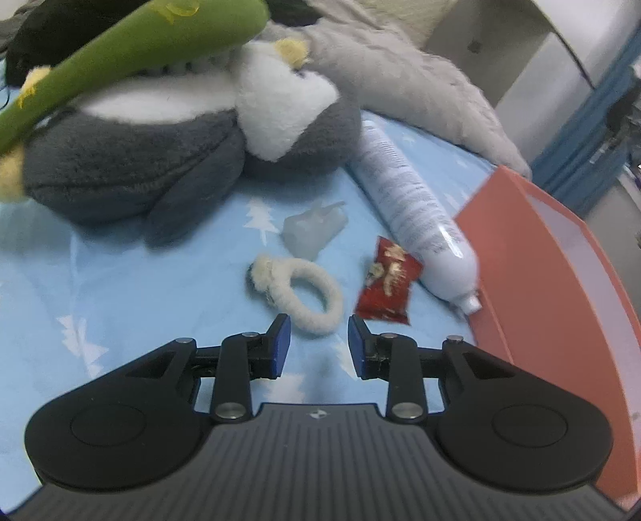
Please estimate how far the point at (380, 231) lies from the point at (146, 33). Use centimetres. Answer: ~26.3 cm.
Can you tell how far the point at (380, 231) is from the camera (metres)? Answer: ~0.292 m.
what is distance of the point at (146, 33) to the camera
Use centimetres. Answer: ~12.0 cm.
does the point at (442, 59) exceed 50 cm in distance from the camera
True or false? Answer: True.
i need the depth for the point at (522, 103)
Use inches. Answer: ~55.8 in.
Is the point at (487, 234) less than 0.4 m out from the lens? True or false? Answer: True.
